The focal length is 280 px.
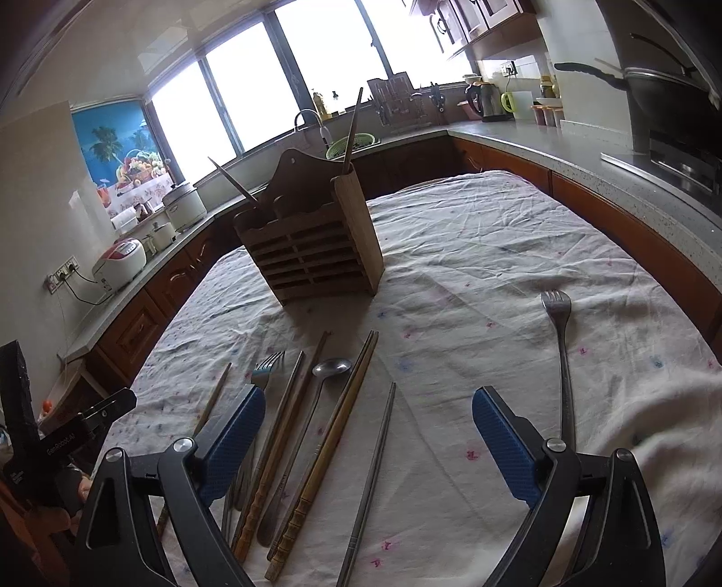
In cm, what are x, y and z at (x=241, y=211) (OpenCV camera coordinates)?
(-74.4, -58.6, 145.7)

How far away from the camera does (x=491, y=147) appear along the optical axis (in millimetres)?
720

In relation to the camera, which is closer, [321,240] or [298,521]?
[298,521]

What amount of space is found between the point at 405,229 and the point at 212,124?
235.5cm

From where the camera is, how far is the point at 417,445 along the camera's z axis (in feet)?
0.561

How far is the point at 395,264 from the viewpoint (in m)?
0.359

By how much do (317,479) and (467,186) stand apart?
56.1cm

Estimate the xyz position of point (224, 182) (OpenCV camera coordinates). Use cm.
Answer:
(-116.5, -104.3, 189.1)

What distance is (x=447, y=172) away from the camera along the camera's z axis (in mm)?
1278

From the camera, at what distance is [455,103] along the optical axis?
1364mm

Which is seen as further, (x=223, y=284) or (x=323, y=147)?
(x=323, y=147)

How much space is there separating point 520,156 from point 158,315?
4.796 ft

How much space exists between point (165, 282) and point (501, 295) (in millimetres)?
1370

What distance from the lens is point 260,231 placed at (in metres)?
0.303

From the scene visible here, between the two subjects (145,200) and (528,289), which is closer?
(528,289)

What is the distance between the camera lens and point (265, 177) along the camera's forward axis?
185.1 cm

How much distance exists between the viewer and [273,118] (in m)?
1.732
